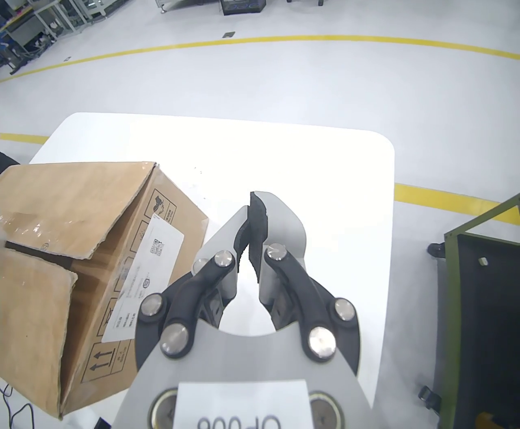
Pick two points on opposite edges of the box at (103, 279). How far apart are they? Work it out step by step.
Physical size ≈ 24.9 cm
Edges: (103, 163), (103, 398)
Size in pixels = 398 − 163 = 235 px
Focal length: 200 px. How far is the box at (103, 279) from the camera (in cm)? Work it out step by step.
Depth = focal length × physical size ÷ size in pixels = 200 × 24.9 ÷ 235 = 21.2 cm
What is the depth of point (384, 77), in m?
1.278
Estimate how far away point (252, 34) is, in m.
1.814
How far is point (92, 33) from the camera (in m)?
2.893
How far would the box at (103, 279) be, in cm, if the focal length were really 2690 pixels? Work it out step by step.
Depth = focal length × physical size ÷ size in pixels = 2690 × 24.9 ÷ 235 = 285.0 cm
